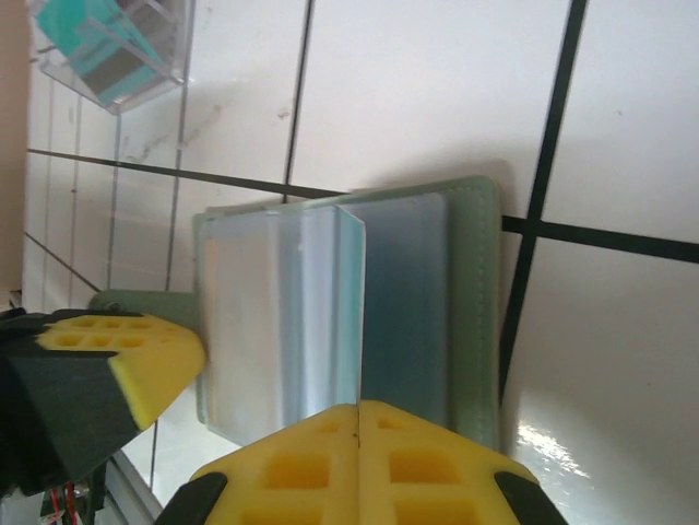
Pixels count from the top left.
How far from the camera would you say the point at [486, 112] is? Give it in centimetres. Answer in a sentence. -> Measured from the camera, the point at [486, 112] is 11.5 centimetres away.
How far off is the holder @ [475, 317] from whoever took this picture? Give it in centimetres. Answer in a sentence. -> The camera is separated from the holder @ [475, 317] by 11.1 centimetres.
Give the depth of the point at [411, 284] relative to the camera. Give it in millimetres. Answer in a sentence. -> The estimated depth of the point at [411, 284] from the camera is 120 millimetres.
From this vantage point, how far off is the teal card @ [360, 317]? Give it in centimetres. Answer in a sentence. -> Measured from the camera, the teal card @ [360, 317] is 12.6 centimetres away.
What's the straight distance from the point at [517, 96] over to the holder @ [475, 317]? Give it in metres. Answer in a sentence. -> A straight line from the point at [517, 96] to the holder @ [475, 317] would be 0.057 metres long.
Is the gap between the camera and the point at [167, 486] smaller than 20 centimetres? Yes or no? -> no
